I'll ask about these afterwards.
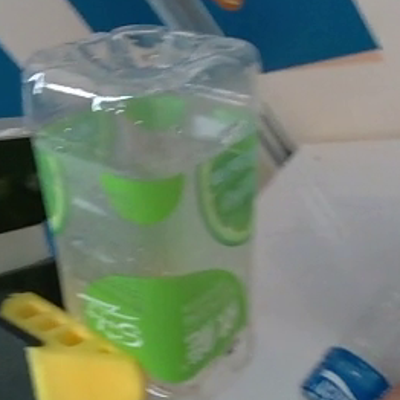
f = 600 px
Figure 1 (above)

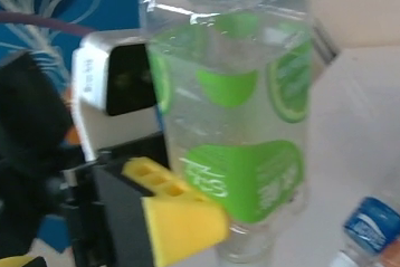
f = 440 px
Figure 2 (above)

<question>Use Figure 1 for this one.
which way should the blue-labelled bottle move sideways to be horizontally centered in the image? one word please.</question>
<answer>left</answer>
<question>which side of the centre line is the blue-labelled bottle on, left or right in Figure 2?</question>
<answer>right</answer>
